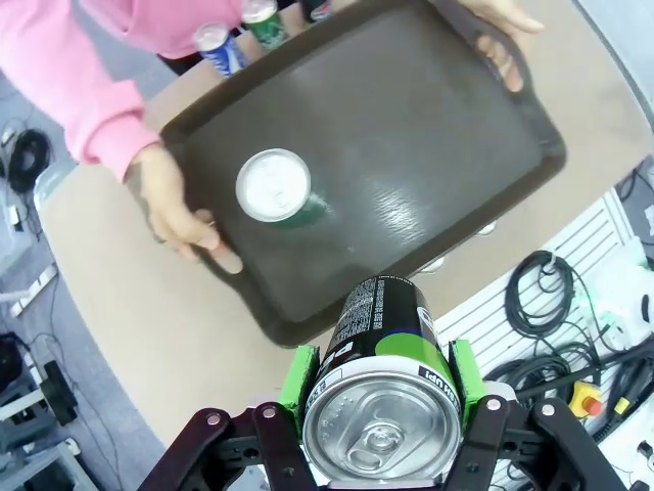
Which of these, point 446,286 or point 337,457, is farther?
point 446,286

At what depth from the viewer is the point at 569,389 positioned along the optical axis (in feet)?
2.292

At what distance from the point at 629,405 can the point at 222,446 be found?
1.052 meters

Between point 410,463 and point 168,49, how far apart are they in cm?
83.4

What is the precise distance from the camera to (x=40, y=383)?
5.107 ft

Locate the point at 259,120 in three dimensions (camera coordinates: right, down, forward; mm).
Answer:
(-91, -178, 434)

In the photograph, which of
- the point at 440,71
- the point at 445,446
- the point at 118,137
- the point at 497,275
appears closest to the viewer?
the point at 445,446

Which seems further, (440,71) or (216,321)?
(216,321)

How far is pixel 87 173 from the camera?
0.594 meters

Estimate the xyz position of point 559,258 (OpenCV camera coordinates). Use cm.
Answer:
(48.6, -0.8, 68.6)

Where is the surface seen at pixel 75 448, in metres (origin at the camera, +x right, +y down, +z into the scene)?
(-1.514, 1.099, 1.604)

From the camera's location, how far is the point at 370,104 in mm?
434

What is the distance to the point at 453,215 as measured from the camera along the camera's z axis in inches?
17.31

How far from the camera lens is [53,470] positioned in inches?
56.84

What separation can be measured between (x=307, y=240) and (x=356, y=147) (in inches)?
5.08

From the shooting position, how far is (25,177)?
1514mm

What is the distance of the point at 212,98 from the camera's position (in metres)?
0.399

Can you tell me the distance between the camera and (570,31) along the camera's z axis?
0.519 metres

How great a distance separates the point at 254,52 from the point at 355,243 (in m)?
0.393

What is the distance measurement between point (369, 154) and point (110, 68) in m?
1.763

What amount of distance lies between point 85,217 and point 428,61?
2.140 feet

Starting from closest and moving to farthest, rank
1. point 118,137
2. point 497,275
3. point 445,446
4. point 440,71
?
point 445,446, point 118,137, point 440,71, point 497,275

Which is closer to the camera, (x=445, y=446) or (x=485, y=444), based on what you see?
(x=485, y=444)
